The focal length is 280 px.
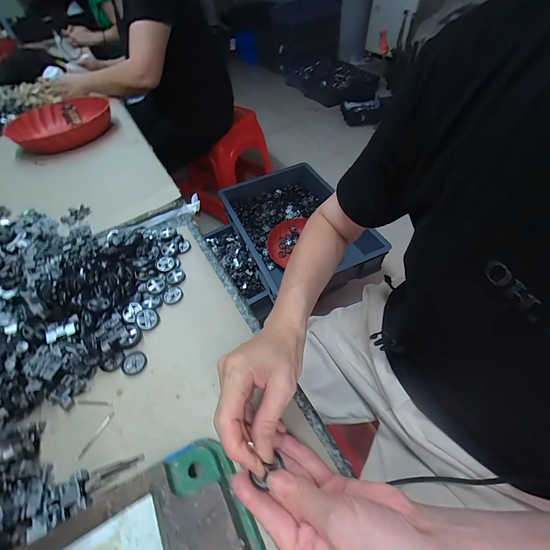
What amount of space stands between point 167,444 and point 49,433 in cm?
12.7

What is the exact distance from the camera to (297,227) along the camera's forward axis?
108.1 centimetres

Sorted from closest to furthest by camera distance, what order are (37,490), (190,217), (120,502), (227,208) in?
(120,502), (37,490), (190,217), (227,208)

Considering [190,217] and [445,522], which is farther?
[190,217]

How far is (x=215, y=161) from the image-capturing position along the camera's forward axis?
1330 mm

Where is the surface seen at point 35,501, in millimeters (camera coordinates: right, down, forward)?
(-207, 196, 239)

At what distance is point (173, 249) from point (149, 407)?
0.223 m

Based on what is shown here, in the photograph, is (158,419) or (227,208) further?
(227,208)

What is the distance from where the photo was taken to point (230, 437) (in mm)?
194

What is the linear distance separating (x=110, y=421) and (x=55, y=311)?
159mm

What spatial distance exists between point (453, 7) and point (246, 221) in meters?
2.012

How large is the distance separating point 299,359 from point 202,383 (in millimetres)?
123

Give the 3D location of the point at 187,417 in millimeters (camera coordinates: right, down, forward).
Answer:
(-89, 146, 282)

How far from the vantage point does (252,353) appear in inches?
8.95

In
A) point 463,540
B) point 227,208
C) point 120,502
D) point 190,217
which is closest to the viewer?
point 463,540

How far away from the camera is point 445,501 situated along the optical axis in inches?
14.18

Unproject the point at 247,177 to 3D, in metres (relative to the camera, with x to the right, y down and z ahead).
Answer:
(-0.150, -0.537, 1.517)

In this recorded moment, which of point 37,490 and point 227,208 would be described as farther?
point 227,208

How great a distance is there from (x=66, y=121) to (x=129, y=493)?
35.55 inches

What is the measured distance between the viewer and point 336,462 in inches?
9.76

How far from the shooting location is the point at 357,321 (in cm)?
48.9

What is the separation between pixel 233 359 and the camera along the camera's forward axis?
0.223 meters

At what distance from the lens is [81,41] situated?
1.317 metres
